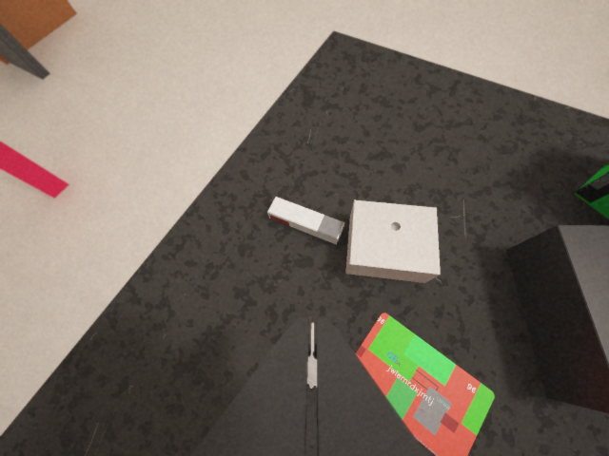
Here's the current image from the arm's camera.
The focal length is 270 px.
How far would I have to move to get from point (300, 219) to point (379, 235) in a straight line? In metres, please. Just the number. 0.064
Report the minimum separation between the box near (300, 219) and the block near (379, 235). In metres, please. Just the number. 0.005
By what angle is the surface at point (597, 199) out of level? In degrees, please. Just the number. 90
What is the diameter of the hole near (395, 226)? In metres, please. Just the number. 0.007
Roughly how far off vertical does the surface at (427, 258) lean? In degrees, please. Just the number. 90
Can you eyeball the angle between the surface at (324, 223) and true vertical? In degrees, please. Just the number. 90
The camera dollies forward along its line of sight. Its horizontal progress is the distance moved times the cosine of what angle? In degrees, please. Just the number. 67
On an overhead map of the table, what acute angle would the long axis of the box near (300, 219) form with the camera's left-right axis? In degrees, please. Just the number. 24
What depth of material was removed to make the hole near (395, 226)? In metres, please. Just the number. 0.004
